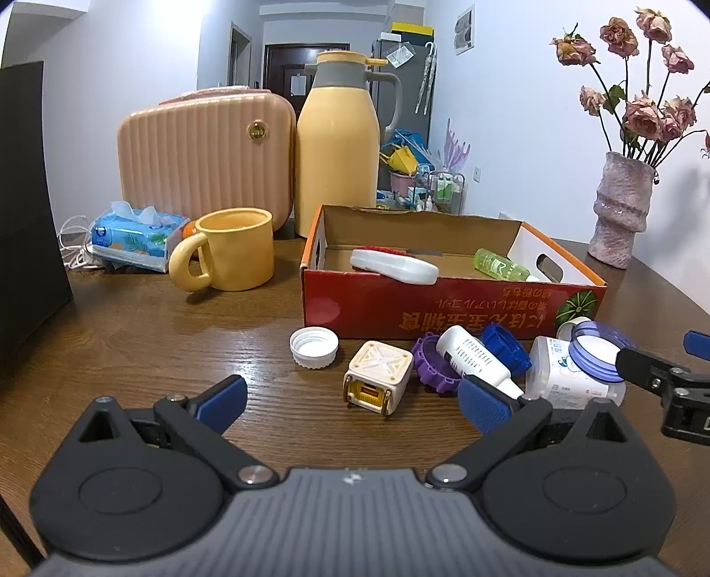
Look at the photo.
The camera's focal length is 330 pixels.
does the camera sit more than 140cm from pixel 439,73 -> Yes
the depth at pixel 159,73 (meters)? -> The camera sees pixel 159,73 at a depth of 1.903m.
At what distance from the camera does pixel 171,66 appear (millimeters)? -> Pixel 171,66 has a depth from the camera of 1898mm.
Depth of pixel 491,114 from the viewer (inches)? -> The distance from the camera to pixel 491,114 is 60.7in.
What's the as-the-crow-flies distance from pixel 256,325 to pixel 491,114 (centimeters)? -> The 3D distance between pixel 256,325 and pixel 491,114 comes to 182.6cm.
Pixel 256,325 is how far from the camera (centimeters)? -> The distance between the lens and pixel 256,325 is 32.3cm.
